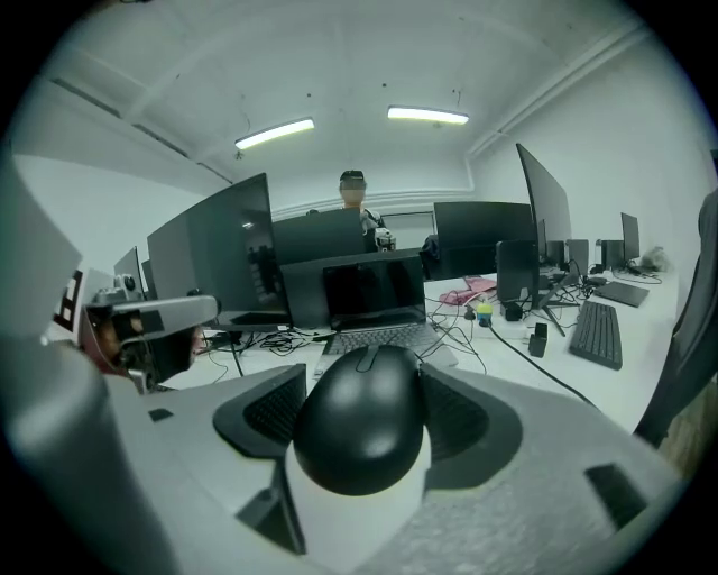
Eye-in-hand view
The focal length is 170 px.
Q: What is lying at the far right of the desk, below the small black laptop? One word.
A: Keyboard
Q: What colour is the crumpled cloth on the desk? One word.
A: Pink
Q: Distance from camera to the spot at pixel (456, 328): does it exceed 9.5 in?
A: Yes
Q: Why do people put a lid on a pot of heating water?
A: A lid keeps the heat in, so the water boils faster.
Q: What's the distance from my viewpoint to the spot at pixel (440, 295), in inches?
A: 28.6 in
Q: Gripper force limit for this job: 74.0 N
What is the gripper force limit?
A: 74.0 N
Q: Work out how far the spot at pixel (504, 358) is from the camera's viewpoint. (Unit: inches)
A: 11.3 in
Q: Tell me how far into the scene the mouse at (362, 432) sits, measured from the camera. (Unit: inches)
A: 2.3 in
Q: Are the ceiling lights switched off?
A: No, they're on.
